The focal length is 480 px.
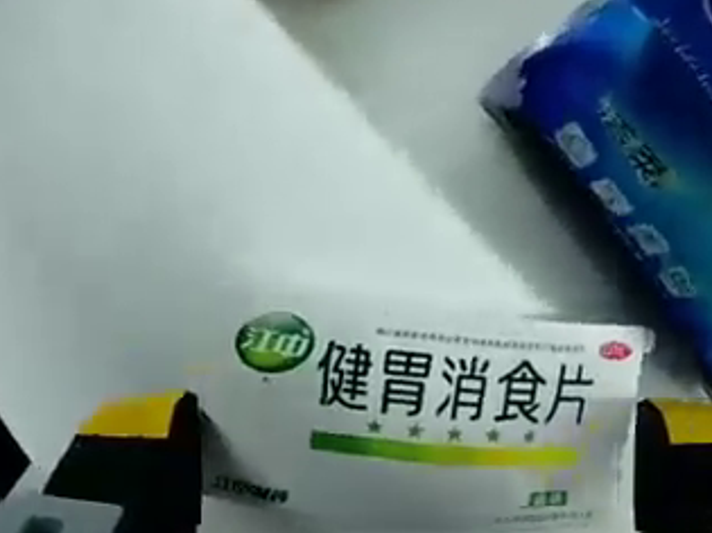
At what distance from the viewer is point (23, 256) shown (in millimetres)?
148

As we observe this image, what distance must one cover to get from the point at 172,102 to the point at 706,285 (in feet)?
0.560

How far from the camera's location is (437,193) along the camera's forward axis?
0.454 feet

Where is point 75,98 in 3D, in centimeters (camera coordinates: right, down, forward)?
(-10.4, -5.6, 14.4)

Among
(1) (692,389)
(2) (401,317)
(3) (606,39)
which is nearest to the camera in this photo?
(3) (606,39)

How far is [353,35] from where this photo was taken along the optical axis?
137mm

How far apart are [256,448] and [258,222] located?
6.7 centimetres

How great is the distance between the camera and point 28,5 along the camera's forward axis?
14.4 centimetres

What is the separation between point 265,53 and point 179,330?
0.305 ft

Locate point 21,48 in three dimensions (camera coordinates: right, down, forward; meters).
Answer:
(-0.141, -0.081, 0.144)

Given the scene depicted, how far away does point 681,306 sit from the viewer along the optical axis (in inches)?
4.75

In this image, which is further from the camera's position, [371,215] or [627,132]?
[371,215]

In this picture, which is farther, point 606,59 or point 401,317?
point 401,317

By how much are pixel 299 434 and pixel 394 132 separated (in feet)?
0.293

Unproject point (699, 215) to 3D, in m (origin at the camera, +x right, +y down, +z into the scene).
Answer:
(0.080, -0.009, 0.091)

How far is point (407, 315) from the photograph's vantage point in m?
0.109

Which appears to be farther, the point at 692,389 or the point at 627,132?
the point at 692,389

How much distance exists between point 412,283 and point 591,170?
61 mm

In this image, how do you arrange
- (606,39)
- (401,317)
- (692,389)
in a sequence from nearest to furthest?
(606,39), (401,317), (692,389)

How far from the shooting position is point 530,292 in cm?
13.8

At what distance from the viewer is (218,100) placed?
0.461ft

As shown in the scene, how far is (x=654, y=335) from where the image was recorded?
134 mm
